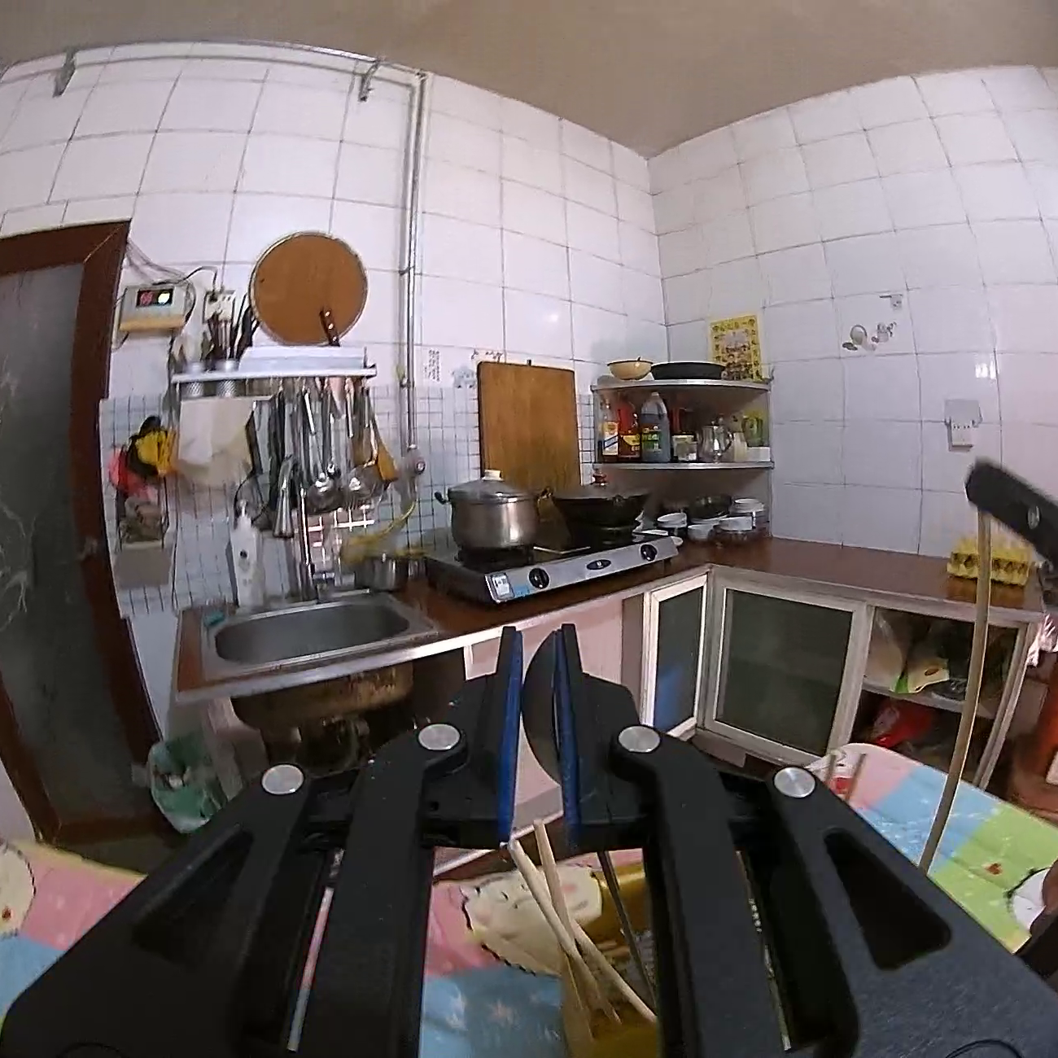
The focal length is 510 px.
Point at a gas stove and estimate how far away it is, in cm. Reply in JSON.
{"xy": [535, 570], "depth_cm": 124.8}
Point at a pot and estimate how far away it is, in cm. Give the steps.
Pixel: (494, 516)
Edge pixels: (451, 533), (534, 496)
Span in the image = √((534 - 451)² + (533 - 496)²) = 91 px
True span ≈ 24.1 cm
Depth = focal length · true span / span in the image = 510 · 24.1 / 91 = 135.1 cm
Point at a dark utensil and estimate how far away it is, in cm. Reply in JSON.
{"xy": [684, 369], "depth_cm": 186.9}
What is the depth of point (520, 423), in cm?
177.1
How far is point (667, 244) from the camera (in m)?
2.184
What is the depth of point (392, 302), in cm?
145.8
